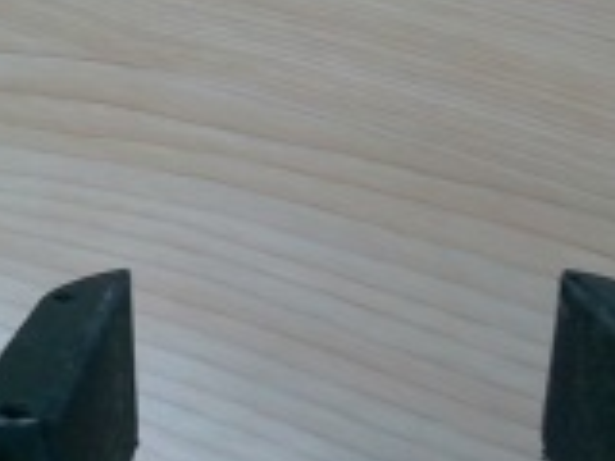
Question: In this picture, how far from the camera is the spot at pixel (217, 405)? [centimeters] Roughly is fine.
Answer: 15 centimeters.

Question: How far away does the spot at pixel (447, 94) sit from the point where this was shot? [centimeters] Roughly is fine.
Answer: 19 centimeters.

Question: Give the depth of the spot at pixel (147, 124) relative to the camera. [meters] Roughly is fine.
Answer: 0.19 meters.

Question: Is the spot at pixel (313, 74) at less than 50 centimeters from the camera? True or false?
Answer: True.

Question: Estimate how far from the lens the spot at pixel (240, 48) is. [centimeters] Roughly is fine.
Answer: 20 centimeters.

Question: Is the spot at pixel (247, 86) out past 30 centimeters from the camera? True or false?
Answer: False.

